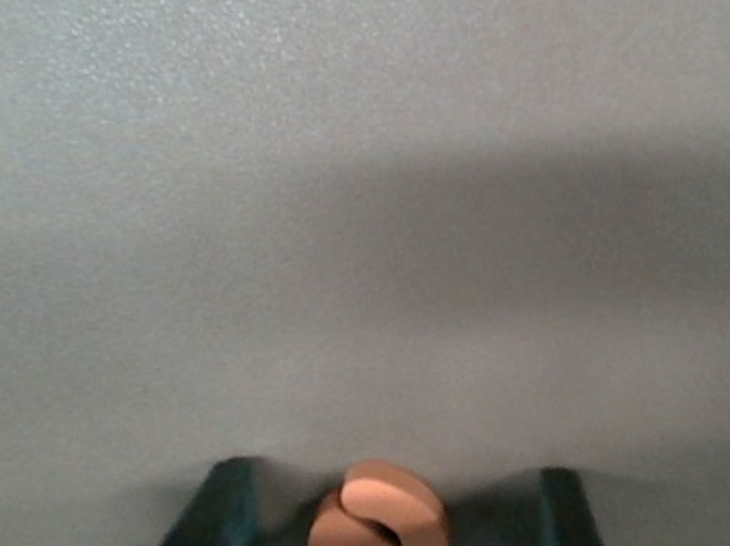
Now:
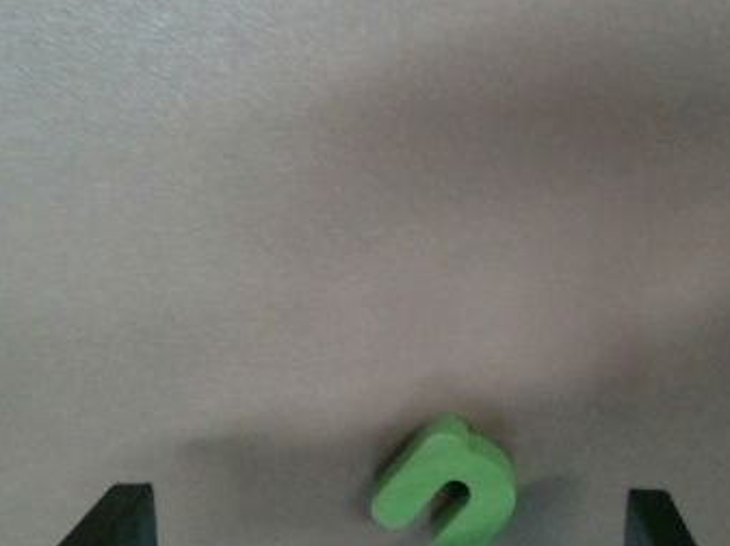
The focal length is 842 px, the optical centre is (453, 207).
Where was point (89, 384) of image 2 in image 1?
out of view
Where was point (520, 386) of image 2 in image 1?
out of view
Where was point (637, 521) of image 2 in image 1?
on the gripper
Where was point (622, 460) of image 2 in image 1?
out of view
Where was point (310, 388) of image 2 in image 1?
out of view
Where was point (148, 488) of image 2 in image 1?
on the gripper
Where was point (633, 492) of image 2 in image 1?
on the gripper
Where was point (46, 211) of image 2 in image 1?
out of view
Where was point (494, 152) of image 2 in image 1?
out of view
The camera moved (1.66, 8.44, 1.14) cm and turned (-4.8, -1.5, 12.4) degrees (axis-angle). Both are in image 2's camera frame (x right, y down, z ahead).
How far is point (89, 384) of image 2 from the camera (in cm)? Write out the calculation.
In image 1: out of view, so can't triangulate
Depth ≈ 16.6 cm
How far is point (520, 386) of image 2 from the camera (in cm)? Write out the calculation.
In image 1: out of view, so can't triangulate
Depth ≈ 16.4 cm
